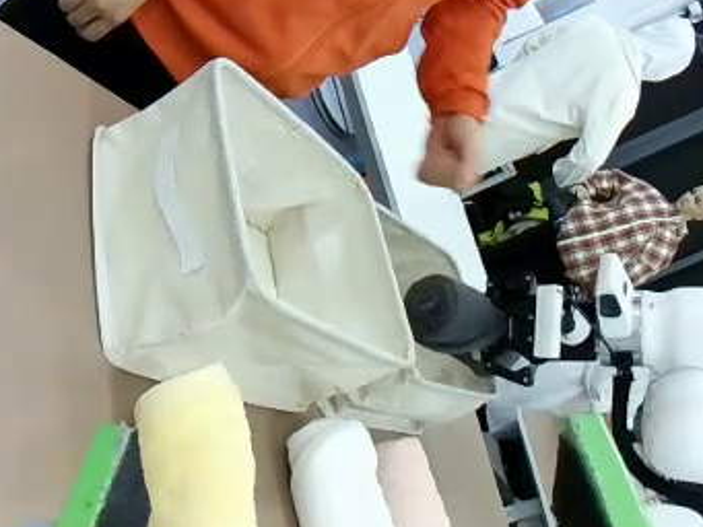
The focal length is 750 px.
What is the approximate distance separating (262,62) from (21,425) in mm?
554

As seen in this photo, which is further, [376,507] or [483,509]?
[483,509]

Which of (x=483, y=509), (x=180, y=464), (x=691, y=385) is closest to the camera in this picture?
(x=180, y=464)

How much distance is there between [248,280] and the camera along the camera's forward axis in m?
0.48

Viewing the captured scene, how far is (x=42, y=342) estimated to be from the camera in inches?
18.43

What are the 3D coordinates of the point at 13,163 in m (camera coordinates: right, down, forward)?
(-0.247, -0.072, 0.504)

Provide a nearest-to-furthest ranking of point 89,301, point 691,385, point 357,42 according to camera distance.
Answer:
point 89,301
point 691,385
point 357,42

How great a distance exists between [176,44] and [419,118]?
1109mm

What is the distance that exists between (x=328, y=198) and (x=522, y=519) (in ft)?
5.65

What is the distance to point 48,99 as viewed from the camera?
56.6 centimetres

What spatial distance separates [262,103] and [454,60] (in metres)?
0.39

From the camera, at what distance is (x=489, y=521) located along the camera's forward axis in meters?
1.13

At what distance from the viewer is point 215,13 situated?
0.80 m

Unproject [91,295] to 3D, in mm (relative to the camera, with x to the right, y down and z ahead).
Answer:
(-193, 25, 534)

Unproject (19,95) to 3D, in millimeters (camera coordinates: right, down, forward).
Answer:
(-259, -130, 534)

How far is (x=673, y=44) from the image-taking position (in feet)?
6.93

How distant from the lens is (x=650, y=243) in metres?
3.20

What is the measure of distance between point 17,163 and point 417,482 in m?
0.51

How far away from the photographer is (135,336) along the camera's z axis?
0.52 meters

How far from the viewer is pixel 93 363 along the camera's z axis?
0.51 metres

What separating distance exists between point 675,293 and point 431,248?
0.34 m

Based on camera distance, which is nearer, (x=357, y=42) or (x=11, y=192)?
(x=11, y=192)

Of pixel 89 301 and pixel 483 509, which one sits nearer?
pixel 89 301
